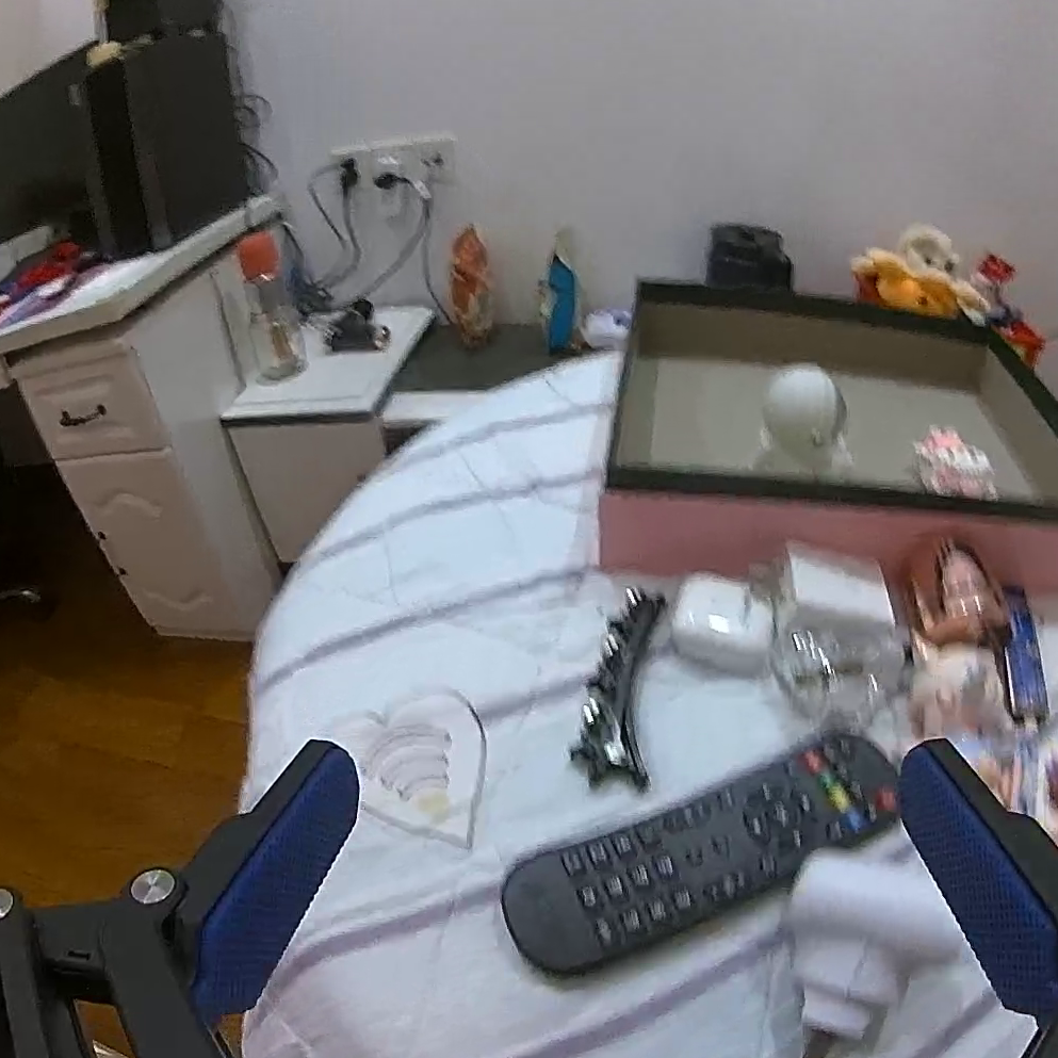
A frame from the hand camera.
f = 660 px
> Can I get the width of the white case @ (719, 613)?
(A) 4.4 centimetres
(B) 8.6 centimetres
A
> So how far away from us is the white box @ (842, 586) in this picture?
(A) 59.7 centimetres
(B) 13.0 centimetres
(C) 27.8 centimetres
C
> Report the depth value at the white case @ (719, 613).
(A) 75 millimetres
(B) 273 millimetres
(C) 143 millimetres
B
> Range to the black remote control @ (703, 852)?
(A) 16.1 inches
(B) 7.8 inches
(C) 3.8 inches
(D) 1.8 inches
B
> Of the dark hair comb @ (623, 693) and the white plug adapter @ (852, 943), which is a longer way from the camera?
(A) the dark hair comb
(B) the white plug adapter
A
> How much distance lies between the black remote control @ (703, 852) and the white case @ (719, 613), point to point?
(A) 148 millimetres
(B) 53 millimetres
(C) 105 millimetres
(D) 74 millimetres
C
